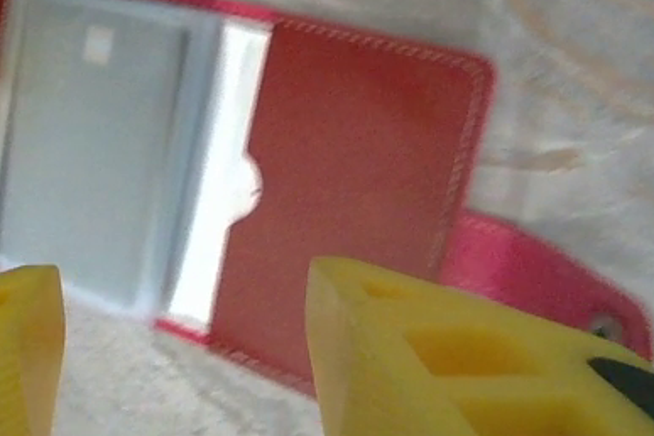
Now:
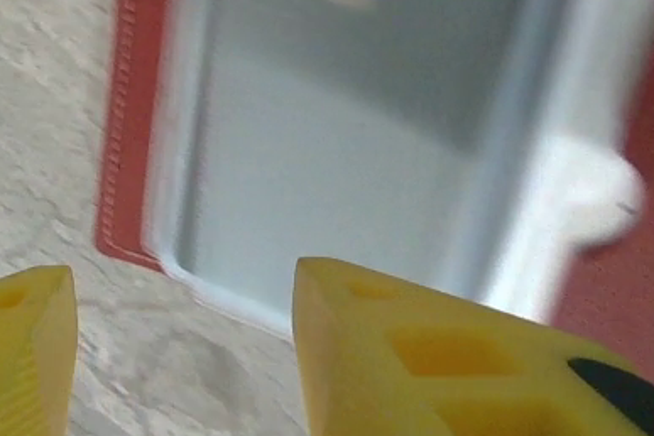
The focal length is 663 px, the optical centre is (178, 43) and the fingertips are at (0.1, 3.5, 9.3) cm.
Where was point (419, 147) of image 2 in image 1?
[136, 157]
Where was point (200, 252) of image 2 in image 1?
[3, 240]
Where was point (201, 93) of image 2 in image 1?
[9, 123]
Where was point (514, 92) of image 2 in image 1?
[187, 118]
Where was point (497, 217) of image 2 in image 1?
[183, 203]
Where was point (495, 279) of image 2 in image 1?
[186, 245]
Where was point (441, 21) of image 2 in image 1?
[145, 73]
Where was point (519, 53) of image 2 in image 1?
[189, 95]
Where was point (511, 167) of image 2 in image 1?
[189, 167]
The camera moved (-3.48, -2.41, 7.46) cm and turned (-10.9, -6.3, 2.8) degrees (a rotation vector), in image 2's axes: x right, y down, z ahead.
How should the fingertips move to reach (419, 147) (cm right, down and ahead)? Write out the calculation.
In image 1: (136, 157)
Lens distortion: small
With the camera's turn undone = (136, 157) rotated by (10.9, 6.3, -2.8) degrees = (212, 30)
Parallax in x = 212 − 419 = -207 px
Pixels from centre = 212 − 178 = 34 px
Depth = (focal length × move right − pixels from centre × move ahead) ÷ parallax = (663 × (-3.48) − 34 × 7.46) ÷ (-207) = (-2307.24 − 253.64) ÷ (-207) = -2560.88 ÷ (-207) = 12.4 cm
Right of the camera = (x − centre x) × depth ÷ focal length = (419 − 178) × 12.4 ÷ 663 = 4.5 cm
Down from the camera = (y − centre y) × depth ÷ focal length = (147 − 43) × 12.4 ÷ 663 = 1.9 cm
From the fingertips = (right, down, depth) − fingertips = (4.5, 1.9, 12.4) − (0.1, 3.5, 9.3) = (4.4, -1.6, 3.1) cm
Is that point where the fingertips would close? no
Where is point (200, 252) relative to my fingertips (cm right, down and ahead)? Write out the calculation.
In image 1: (3, 240)
Lens distortion: small
With the camera's turn undone = (3, 240) rotated by (10.9, 6.3, -2.8) degrees = (90, 112)
Parallax in y = 112 − 252 = -140 px
Pixels from centre = 112 − 43 = 69 px
Depth = (focal length × move down − pixels from centre × move ahead) ÷ parallax = (663 × (-2.41) − 69 × 7.46) ÷ (-140) = (-1597.83 − 514.74) ÷ (-140) = -2112.57 ÷ (-140) = 15.1 cm
Right of the camera = (x − centre x) × depth ÷ focal length = (200 − 178) × 15.1 ÷ 663 = 0.5 cm
Down from the camera = (y − centre y) × depth ÷ focal length = (252 − 43) × 15.1 ÷ 663 = 4.8 cm
From the fingertips = (right, down, depth) − fingertips = (0.5, 4.8, 15.1) − (0.1, 3.5, 9.3) = (0.4, 1.3, 5.8) cm
Is that point where the fingertips would close? no
